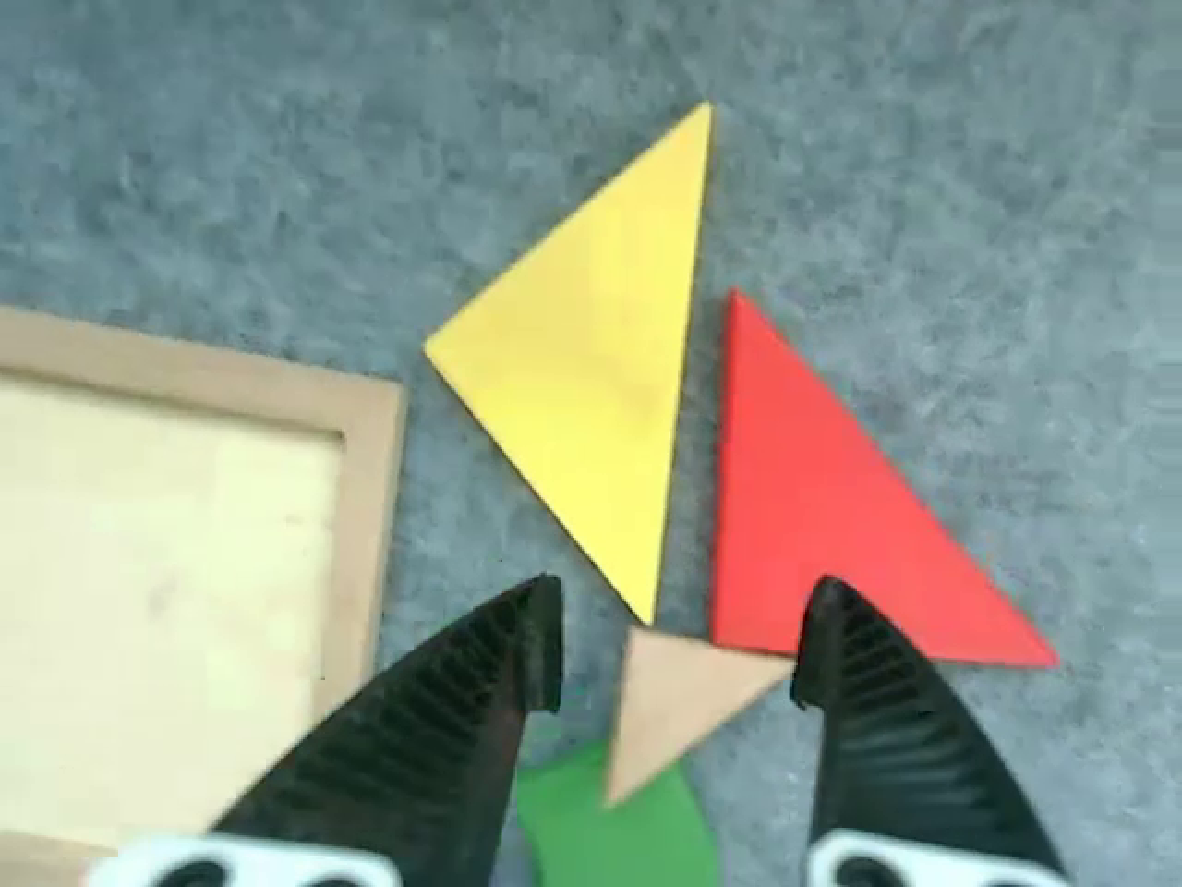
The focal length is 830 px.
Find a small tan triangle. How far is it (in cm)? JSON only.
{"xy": [675, 703], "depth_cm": 16.5}
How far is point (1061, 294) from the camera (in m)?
0.16
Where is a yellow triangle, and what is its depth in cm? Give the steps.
Position in the image: (593, 372)
Edge pixels: (432, 334), (684, 364)
Apparent size = √((684 − 432)² + (364 − 334)²) = 254 px
Real size ≈ 4.8 cm
Depth = focal length × real size / apparent size = 830 × 4.8 / 254 = 15.7 cm
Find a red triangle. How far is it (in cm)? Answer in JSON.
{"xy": [822, 520], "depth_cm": 16.2}
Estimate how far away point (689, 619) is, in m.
0.17
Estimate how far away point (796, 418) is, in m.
0.16
